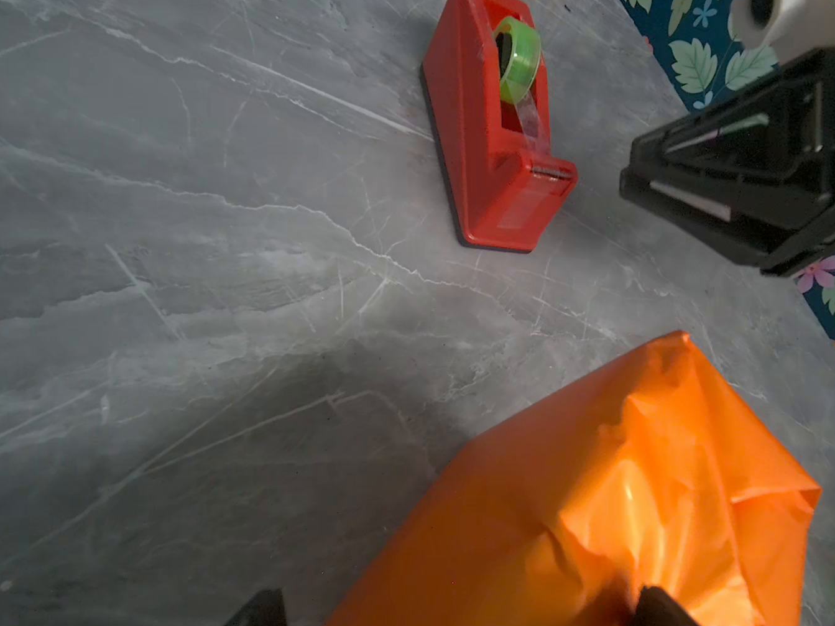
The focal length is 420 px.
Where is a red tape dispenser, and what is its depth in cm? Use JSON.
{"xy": [513, 183], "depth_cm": 24.3}
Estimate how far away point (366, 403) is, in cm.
21.0
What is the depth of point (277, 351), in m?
0.199
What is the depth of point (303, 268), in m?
0.219
